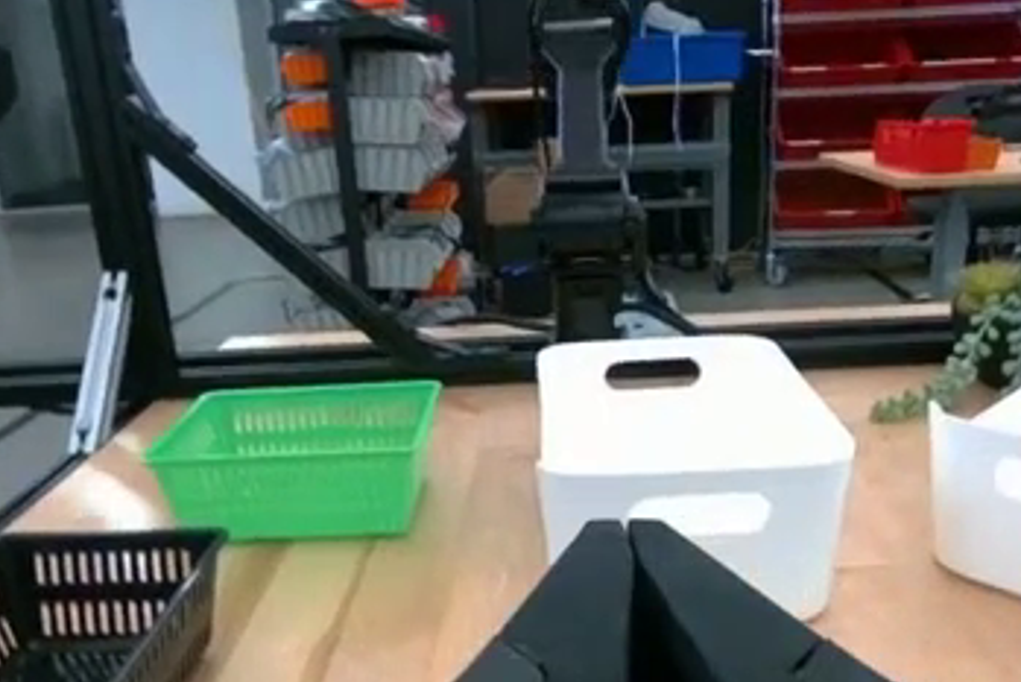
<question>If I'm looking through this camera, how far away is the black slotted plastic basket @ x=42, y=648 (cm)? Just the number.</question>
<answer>41.7</answer>
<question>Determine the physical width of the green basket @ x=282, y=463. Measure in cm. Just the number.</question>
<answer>14.3</answer>
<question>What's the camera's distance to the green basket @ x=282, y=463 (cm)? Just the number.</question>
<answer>48.9</answer>
